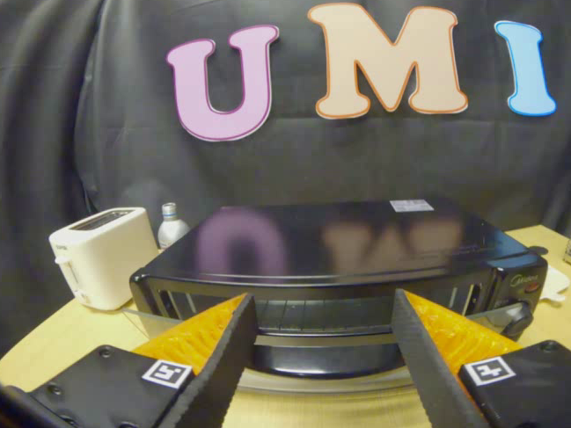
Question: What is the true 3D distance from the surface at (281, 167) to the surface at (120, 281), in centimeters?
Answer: Approximately 44cm

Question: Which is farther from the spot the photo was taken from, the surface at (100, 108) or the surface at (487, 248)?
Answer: The surface at (100, 108)

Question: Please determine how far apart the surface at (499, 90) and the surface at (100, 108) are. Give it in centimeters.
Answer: Approximately 107cm

